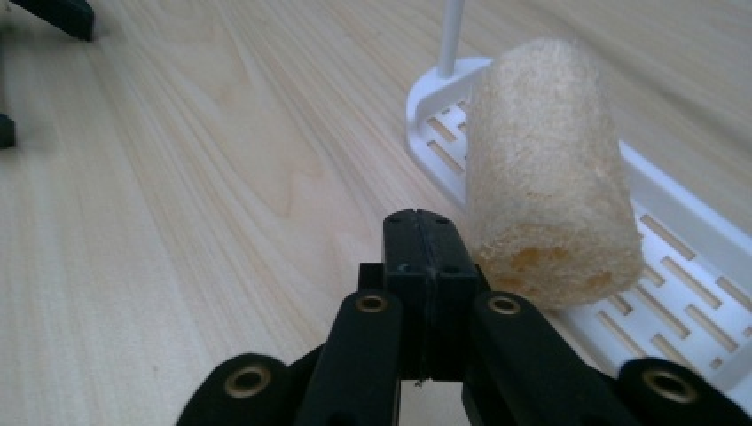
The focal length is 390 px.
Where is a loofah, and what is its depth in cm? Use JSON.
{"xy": [545, 178], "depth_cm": 10.7}
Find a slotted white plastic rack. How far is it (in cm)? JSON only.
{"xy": [681, 233], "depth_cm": 14.5}
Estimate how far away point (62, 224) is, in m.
0.164
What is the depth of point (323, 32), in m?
0.222
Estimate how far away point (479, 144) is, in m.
0.128
